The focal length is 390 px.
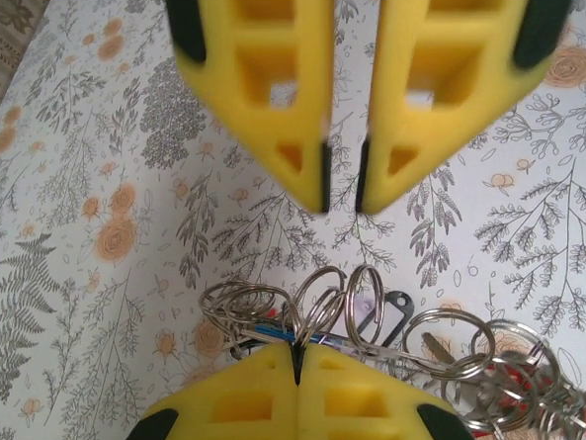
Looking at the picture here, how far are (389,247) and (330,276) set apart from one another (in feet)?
0.154

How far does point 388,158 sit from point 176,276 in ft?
0.927

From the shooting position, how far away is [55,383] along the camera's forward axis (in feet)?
1.035

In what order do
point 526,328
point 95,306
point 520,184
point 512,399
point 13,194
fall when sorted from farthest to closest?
point 13,194 > point 95,306 > point 520,184 > point 526,328 > point 512,399

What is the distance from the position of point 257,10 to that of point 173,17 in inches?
0.56

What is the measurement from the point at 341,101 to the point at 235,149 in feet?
0.345

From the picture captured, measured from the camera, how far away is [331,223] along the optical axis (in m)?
0.297

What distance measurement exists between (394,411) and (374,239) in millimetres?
223

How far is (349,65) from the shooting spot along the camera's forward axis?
0.355 m

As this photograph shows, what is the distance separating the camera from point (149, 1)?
51.0cm

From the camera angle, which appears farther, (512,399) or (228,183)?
(228,183)

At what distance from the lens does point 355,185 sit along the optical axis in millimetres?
303

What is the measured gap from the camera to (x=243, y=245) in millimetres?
313

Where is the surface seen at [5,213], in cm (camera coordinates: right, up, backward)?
(-32.3, 0.8, -42.6)

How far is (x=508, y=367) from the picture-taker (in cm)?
21.5

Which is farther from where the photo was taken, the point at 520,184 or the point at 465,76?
the point at 520,184

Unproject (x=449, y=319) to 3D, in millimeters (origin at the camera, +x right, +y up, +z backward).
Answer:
(99, -64, -244)

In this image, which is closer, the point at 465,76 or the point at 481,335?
the point at 465,76

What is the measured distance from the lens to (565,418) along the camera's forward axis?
20.1 centimetres

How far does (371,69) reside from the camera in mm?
346

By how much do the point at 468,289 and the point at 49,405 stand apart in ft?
1.101

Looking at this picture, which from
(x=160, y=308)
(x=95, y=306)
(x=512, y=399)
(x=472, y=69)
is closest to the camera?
(x=472, y=69)

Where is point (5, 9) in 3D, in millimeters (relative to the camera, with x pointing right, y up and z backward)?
(-438, 320, -580)
